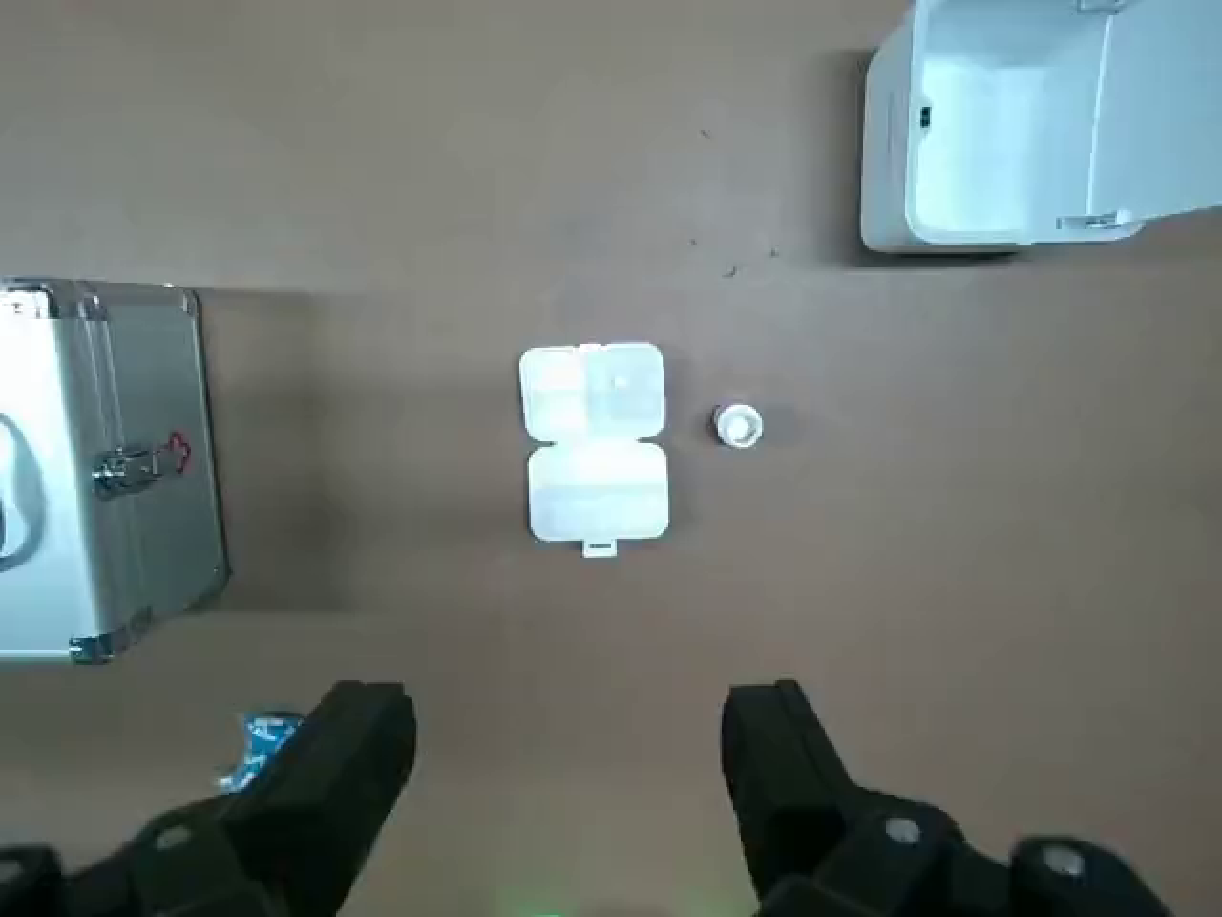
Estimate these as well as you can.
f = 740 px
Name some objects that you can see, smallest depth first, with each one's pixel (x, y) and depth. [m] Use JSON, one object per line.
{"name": "silver metal box", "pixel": [111, 520], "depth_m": 0.483}
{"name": "white open box", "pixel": [991, 125], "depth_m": 0.531}
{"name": "white bottle cap", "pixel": [737, 426], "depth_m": 0.558}
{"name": "white open box", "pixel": [594, 484], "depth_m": 0.590}
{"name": "blue plastic packet", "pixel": [266, 734], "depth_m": 0.628}

